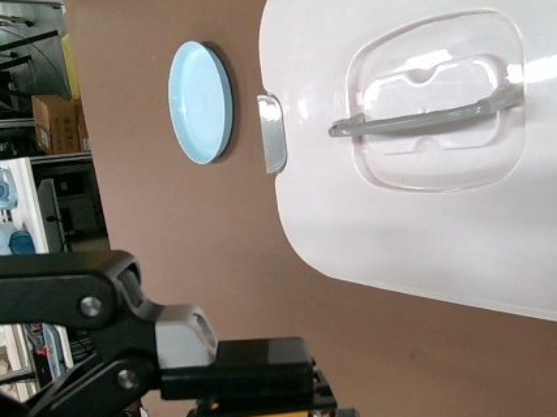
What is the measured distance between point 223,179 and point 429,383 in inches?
17.94

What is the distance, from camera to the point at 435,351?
51.9 centimetres

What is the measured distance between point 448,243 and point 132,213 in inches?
39.80

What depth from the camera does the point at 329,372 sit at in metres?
0.68

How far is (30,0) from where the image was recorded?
1.27m

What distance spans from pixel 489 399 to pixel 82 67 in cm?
121.2

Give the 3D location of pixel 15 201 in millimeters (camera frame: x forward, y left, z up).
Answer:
(2644, 1337, 32)

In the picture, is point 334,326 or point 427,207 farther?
point 334,326

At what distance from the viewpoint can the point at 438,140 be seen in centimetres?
29.7

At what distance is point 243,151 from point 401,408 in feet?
1.39

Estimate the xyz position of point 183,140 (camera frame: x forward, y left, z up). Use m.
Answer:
(0.876, 0.160, 0.114)

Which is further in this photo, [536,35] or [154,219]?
[154,219]

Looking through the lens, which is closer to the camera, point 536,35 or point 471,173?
point 536,35

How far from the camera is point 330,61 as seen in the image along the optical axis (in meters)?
0.36

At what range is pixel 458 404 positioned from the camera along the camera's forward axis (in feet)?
1.65

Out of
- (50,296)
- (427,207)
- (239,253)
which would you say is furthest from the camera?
(239,253)

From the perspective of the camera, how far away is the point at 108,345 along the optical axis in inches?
4.62

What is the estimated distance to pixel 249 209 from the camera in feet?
2.55

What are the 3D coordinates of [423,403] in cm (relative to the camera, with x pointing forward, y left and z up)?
(54.4, -16.3, -22.0)

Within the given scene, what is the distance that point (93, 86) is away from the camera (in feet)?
4.17

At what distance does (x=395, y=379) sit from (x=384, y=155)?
344 mm

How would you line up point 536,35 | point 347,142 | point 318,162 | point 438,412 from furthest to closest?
point 438,412 > point 318,162 > point 347,142 > point 536,35

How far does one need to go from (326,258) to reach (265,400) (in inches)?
11.08
